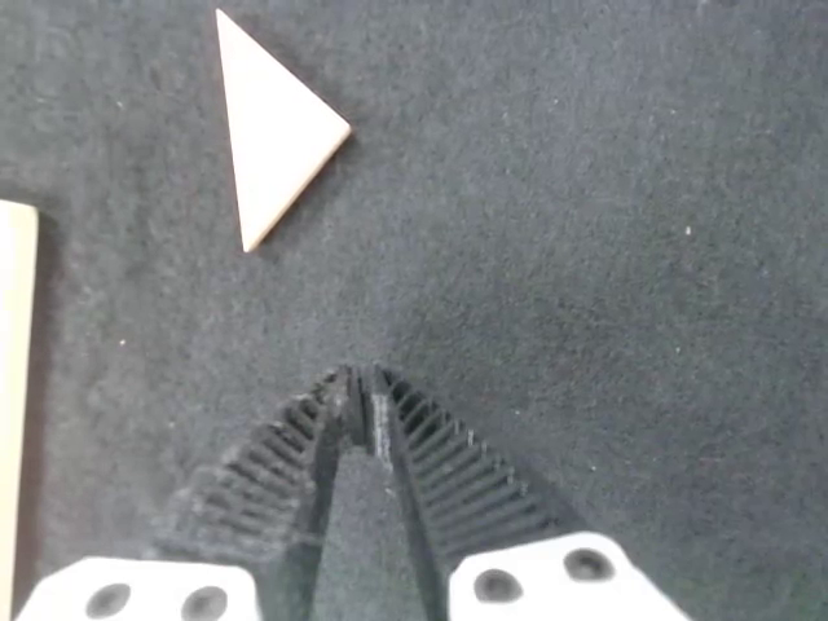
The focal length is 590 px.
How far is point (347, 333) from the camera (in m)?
0.136
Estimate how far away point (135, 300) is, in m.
0.133
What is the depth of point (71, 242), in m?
0.131
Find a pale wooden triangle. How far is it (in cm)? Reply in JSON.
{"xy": [273, 130], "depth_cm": 12.2}
